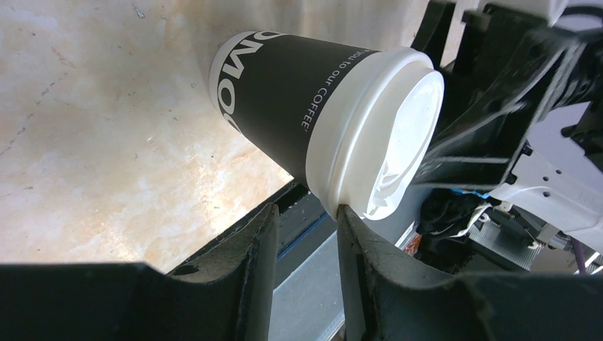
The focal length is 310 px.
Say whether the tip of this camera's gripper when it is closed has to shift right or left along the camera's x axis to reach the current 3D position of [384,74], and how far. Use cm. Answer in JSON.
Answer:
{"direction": "right", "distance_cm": 3.1}

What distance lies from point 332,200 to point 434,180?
0.361ft

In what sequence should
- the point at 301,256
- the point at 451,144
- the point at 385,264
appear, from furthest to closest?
the point at 301,256
the point at 451,144
the point at 385,264

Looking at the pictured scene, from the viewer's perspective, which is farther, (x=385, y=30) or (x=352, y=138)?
(x=385, y=30)

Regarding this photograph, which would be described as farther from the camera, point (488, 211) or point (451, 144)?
point (488, 211)

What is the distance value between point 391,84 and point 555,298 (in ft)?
0.35

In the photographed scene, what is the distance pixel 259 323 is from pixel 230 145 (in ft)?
0.51

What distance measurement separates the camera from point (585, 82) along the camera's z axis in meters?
0.21

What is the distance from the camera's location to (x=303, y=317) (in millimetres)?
517

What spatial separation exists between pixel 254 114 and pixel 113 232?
4.60 inches

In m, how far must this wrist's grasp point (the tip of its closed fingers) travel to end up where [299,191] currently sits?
0.19

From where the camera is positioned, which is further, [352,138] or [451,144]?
[451,144]

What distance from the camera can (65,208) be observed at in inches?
6.29

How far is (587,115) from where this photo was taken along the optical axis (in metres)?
0.25

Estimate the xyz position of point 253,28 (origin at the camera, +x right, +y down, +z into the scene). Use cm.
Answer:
(-3.4, -9.1, 19.4)

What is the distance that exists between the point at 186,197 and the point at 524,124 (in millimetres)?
226

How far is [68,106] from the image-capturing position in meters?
0.14

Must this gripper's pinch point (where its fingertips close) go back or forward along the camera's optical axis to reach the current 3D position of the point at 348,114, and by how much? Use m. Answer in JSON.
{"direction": "back", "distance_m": 0.026}

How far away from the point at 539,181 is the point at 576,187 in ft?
0.13

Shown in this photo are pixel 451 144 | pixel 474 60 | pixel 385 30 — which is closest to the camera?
pixel 451 144

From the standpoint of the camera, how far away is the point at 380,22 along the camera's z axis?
0.30 meters

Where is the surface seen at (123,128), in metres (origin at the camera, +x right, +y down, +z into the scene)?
(-0.098, -0.022, 0.163)

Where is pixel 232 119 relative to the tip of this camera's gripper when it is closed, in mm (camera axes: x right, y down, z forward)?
(-43, -49, 31)

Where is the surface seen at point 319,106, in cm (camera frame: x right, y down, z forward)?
(0.6, -2.8, 13.3)

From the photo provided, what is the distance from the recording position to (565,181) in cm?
37.1

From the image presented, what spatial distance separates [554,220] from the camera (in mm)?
379

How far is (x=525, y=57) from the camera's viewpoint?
16.9 cm
